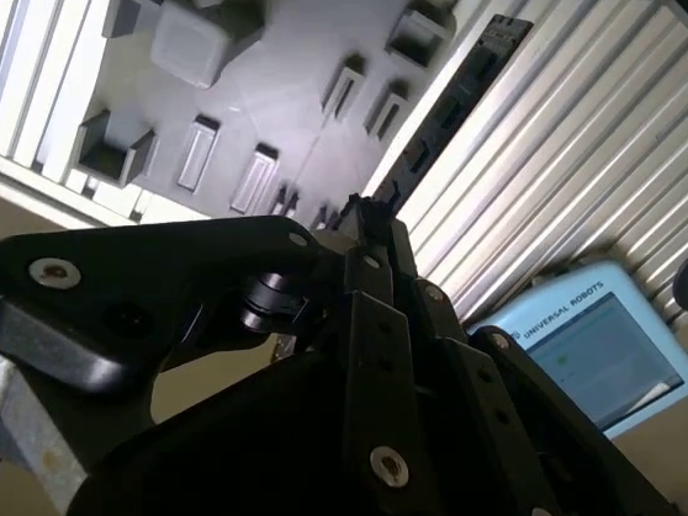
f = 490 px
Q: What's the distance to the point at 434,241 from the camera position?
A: The estimated depth of the point at 434,241 from the camera is 0.419 meters.
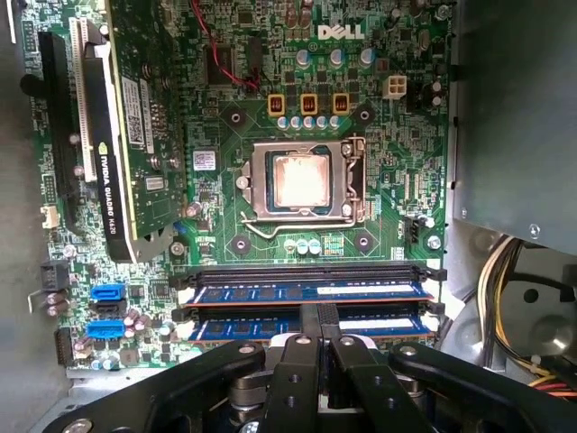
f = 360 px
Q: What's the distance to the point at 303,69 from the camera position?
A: The estimated depth of the point at 303,69 from the camera is 0.204 meters.
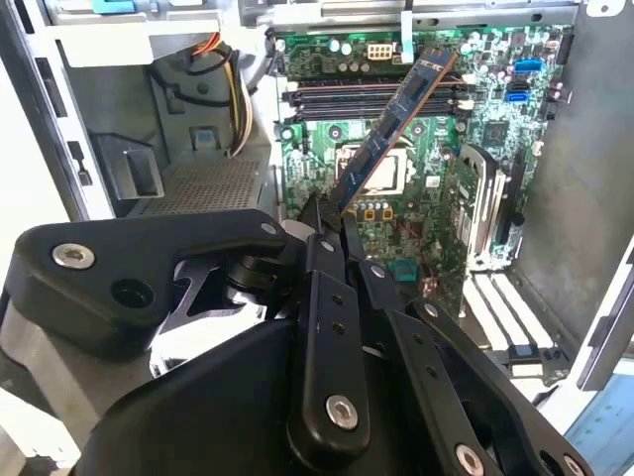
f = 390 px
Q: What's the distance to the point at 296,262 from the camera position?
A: The estimated depth of the point at 296,262 from the camera is 0.116 meters.
